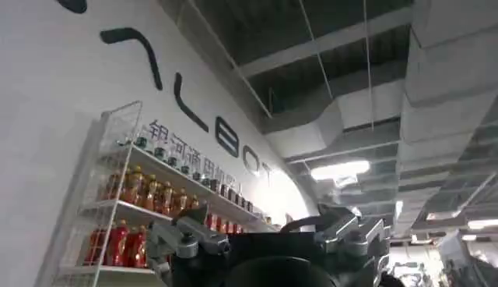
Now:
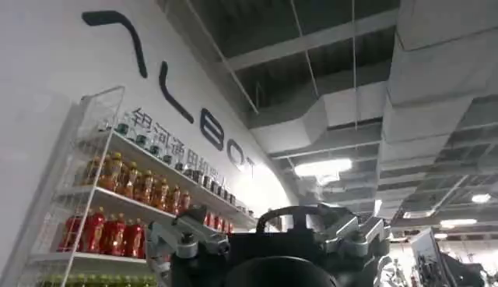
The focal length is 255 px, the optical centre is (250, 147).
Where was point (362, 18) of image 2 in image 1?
[374, 17]
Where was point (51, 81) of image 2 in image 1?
[73, 99]
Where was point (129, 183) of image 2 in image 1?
[149, 196]
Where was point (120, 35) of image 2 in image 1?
[136, 51]
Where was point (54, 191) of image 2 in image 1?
[78, 206]
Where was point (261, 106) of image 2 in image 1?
[274, 111]
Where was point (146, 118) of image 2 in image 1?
[163, 130]
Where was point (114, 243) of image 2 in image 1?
[137, 256]
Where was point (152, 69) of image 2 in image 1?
[166, 80]
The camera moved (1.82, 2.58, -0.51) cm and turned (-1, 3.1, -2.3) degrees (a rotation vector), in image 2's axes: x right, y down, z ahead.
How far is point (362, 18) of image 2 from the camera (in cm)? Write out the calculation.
Match in image 1: (374, 17)
Lens distortion: small
Corrected for the turn = (374, 17) rotated by (1, -3.1, 2.3) degrees = (363, 19)
Disparity in x = 363 - 362 = 1 px, too small to triangulate
Depth by eye ≈ 277.0 cm
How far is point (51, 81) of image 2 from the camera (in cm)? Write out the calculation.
Match in image 1: (73, 99)
Lens distortion: small
Corrected for the turn = (73, 99) rotated by (1, -3.1, 2.3) degrees = (53, 85)
Disparity in y = 85 - 81 = 4 px, too small to triangulate
Depth by eye ≈ 144.5 cm
